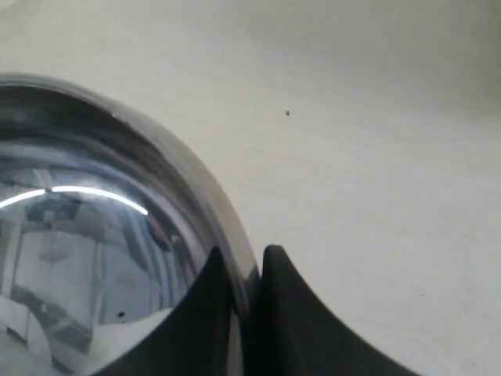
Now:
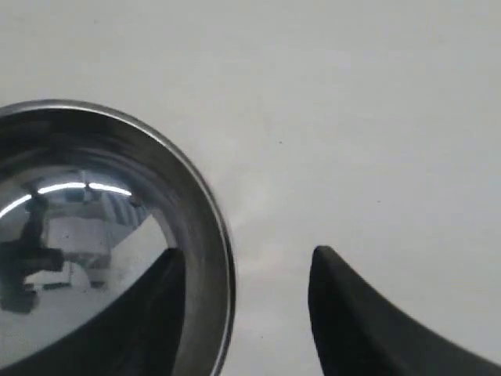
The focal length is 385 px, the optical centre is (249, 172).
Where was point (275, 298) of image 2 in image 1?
out of view
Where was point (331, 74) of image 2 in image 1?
out of view
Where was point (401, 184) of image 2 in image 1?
out of view
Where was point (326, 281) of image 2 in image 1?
on the gripper
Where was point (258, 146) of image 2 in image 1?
out of view
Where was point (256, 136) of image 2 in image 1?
out of view
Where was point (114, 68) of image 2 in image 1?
out of view
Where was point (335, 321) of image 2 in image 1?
on the gripper
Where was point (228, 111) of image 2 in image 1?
out of view
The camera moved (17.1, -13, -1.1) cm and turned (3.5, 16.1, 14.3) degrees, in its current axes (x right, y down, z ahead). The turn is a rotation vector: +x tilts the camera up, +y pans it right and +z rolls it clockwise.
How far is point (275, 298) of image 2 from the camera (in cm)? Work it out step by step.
Same point in image 1: out of view, so can't triangulate
Estimated depth ~ 18.4 cm
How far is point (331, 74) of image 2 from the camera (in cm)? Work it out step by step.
Same point in image 1: out of view, so can't triangulate
Estimated depth ~ 19.5 cm
